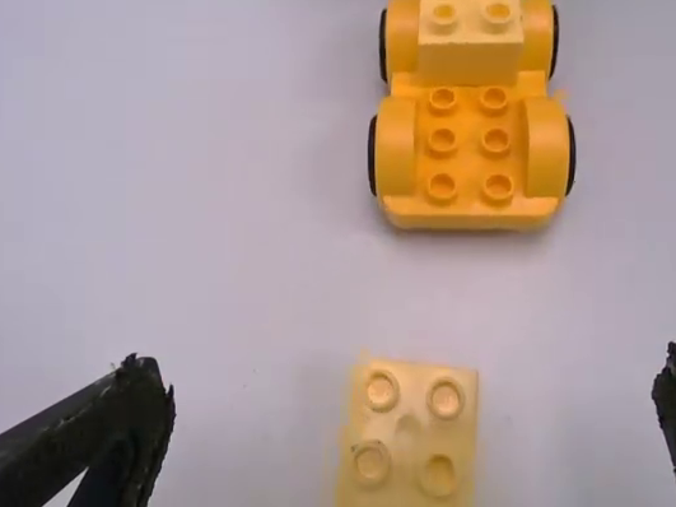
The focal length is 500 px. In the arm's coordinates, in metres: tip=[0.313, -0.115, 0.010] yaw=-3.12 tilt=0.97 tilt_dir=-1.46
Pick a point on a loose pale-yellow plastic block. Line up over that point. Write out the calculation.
Loose pale-yellow plastic block: pixel (411, 440)
Where the gripper would land: (420, 405)
Error right in the image ~ -0.002 m
Error up in the image ~ -0.008 m
Image right, in the arm's axes = (cos(yaw), sin(yaw)) = (cos(-3.12), sin(-3.12)) = (-1.000, -0.022)
Image up, in the arm's axes = (-sin(yaw), cos(yaw)) = (0.022, -1.000)
Move = error right * image right + error up * image up = -0.002 * (-1.000, -0.022) + (-0.008) * (0.022, -1.000) = (0.002, 0.008) m
New position = tip + move = (0.313, -0.115) + (0.002, 0.008) = (0.315, -0.107) m
Length of the move = sqrt(0.002**2 + 0.008**2) = 0.008 m
Lined up before the move (within 0.02 m)? 0.008 < 0.02, so yes
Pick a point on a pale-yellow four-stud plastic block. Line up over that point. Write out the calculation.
Pale-yellow four-stud plastic block: pixel (469, 59)
Where the gripper would land: (420, 405)
Error right in the image ~ 0.019 m
Error up in the image ~ 0.097 m
Image right, in the arm's axes = (cos(yaw), sin(yaw)) = (cos(-3.12), sin(-3.12)) = (-1.000, -0.022)
Image up, in the arm's axes = (-sin(yaw), cos(yaw)) = (0.022, -1.000)
Move = error right * image right + error up * image up = 0.019 * (-1.000, -0.022) + 0.097 * (0.022, -1.000) = (-0.017, -0.097) m
New position = tip + move = (0.313, -0.115) + (-0.017, -0.097) = (0.296, -0.212) m
Length of the move = sqrt((-0.017)**2 + (-0.097)**2) = 0.098 m
Lined up before the move (within 0.02 m)? 0.098 >= 0.02, so no
